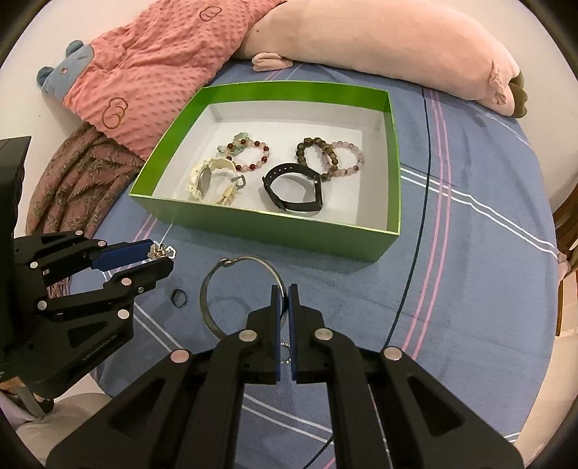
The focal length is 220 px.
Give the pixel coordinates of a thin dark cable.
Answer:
[426,189]

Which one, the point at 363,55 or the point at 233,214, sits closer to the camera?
the point at 233,214

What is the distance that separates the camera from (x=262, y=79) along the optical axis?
38.3cm

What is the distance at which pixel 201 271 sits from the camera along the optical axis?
23.6 centimetres

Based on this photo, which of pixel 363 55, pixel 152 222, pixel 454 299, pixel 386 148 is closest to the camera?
pixel 454 299

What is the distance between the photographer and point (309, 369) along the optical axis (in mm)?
66

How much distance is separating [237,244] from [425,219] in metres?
0.221

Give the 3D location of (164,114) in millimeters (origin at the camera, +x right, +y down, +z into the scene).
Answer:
(-213, -214, 308)

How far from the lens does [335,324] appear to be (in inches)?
7.78

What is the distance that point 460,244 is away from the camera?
206 millimetres

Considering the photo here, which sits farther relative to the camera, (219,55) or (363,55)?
(219,55)

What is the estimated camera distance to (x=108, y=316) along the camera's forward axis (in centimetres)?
8.4

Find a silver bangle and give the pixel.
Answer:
(216, 279)

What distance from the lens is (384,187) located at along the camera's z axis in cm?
21.9

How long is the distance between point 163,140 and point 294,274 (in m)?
0.232

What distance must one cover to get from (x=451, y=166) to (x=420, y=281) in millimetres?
186

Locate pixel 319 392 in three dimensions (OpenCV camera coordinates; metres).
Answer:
(0.032, 0.149, 0.172)

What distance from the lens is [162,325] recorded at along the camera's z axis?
215mm

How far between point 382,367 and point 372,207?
0.647 ft
